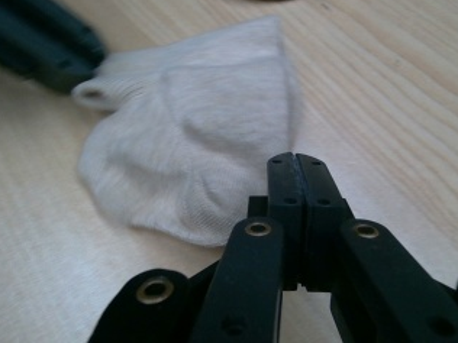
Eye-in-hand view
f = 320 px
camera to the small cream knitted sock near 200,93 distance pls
I'd estimate 10.7 centimetres.
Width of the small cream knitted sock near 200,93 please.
My estimate is 7.6 centimetres.
